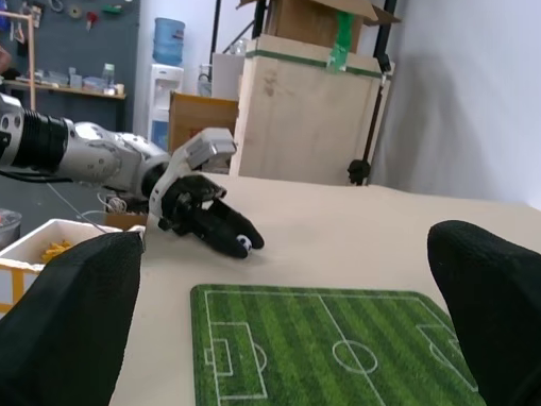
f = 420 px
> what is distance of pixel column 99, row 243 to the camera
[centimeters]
The camera is 8.3cm from pixel column 99, row 243.
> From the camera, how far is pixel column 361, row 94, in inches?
Pixel column 361, row 94 sits about 49.2in away.
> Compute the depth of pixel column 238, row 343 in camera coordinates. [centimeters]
Estimated at 29.8cm.
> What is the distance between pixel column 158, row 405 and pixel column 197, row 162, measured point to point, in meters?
Roughly 0.254m in a straight line.
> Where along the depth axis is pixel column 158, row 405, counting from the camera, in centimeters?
Roughly 23.5cm.
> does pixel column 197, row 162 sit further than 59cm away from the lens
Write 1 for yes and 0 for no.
0
